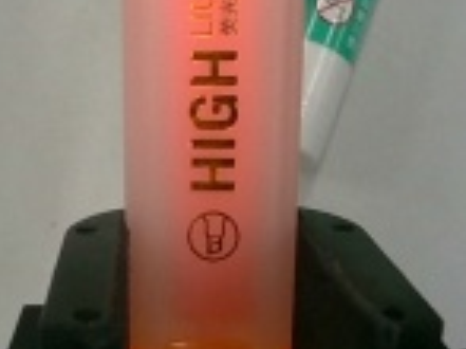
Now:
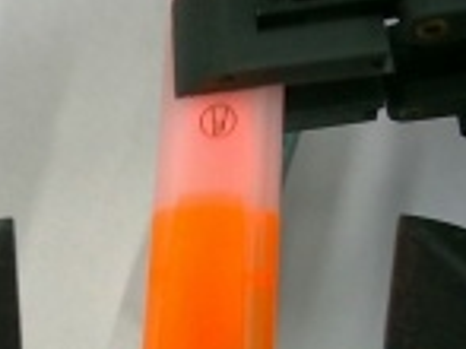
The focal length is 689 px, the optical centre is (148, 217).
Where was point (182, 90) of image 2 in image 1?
moved
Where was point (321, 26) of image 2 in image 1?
moved
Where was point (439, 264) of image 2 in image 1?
on the gripper
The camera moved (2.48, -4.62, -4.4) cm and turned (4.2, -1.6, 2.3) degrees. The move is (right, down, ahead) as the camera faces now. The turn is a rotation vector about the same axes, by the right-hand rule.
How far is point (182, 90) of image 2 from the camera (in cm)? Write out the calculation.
In image 1: it moved, so can't triangulate
Estimated depth ≈ 12.8 cm
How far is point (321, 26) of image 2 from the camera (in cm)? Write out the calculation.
In image 1: it moved, so can't triangulate
Estimated depth ≈ 12.2 cm
